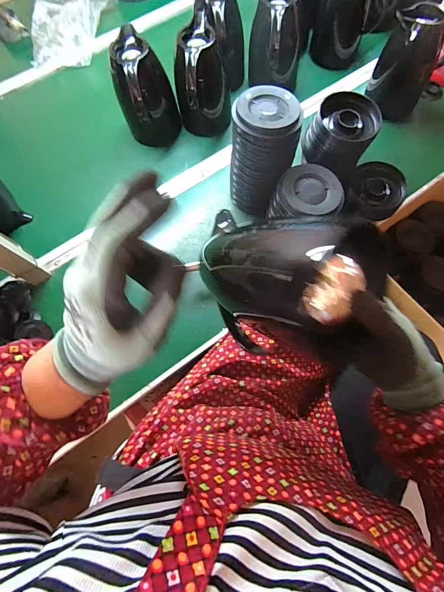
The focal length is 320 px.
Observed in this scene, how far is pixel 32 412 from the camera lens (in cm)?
26.2

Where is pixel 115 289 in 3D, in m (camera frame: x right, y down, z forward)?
(-0.070, -0.005, 0.216)

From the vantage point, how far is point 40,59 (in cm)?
88.9

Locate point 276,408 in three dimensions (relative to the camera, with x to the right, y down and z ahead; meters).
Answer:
(0.085, 0.170, 0.484)

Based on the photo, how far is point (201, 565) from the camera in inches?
7.82

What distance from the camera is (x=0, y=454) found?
0.26m

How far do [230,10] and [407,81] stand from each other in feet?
1.43

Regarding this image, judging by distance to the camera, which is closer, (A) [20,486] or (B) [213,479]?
(B) [213,479]

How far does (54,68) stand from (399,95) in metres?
0.92

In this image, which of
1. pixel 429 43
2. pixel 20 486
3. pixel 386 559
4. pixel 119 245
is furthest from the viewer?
pixel 429 43

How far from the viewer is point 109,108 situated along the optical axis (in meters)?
0.98

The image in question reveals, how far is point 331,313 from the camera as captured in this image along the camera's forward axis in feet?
0.96

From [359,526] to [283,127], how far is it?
1.757ft

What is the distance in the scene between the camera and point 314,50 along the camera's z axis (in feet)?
2.84

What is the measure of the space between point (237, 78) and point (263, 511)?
3.043 ft

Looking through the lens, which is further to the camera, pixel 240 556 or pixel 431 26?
pixel 431 26

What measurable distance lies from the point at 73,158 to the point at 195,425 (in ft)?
3.22

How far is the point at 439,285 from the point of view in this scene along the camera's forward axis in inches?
36.04

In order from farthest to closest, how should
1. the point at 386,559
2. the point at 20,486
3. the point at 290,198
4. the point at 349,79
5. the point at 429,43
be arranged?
the point at 349,79, the point at 429,43, the point at 290,198, the point at 20,486, the point at 386,559

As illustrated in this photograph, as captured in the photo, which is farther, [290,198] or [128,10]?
[128,10]

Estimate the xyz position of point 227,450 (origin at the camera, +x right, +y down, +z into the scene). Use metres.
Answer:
(0.006, 0.144, 0.303)

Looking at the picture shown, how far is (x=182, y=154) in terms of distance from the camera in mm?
809

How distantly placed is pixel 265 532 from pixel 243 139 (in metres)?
0.56
